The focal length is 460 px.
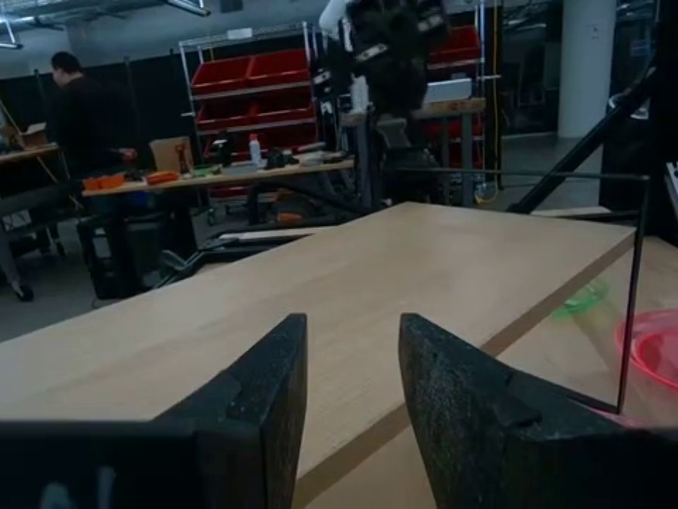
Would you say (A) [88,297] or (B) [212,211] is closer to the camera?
(A) [88,297]

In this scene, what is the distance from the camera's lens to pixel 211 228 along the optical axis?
378.9 cm

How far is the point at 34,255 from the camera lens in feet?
14.05

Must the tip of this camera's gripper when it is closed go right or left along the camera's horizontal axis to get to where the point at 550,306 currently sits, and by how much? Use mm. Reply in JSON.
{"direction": "right", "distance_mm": 99}

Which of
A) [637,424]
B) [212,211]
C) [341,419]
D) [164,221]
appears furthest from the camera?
[212,211]

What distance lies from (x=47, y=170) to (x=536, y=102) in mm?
4562

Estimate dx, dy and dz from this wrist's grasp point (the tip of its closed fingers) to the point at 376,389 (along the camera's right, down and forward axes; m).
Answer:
(0.008, 0.029, 0.056)

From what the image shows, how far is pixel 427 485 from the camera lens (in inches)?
11.81

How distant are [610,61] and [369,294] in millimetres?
5346

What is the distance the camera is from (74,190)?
11.383 feet

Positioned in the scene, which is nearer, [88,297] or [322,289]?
[322,289]

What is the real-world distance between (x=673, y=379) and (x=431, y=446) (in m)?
0.40

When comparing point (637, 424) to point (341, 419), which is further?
point (637, 424)

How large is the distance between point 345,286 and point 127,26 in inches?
201.94

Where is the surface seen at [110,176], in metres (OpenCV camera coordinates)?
(-1.739, -0.596, 3.401)

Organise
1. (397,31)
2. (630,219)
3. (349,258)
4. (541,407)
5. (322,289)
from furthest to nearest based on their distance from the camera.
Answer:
(630,219) > (397,31) > (349,258) > (322,289) > (541,407)

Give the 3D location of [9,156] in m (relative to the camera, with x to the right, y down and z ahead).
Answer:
(-2.470, -0.735, 3.295)

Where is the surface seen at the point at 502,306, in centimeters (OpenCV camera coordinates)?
(7.7, 2.4, 21.9)

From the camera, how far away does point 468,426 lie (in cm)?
7.1

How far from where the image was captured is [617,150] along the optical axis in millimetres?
765

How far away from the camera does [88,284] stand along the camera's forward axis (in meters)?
3.52

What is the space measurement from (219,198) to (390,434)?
4179 millimetres

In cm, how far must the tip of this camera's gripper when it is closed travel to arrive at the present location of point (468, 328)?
10.6

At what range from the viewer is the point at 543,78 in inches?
183.21

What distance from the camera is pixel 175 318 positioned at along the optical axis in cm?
23.9

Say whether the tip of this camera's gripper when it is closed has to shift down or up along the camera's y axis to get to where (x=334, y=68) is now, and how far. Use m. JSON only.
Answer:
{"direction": "up", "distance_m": 0.251}

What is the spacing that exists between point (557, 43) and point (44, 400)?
17.598 feet
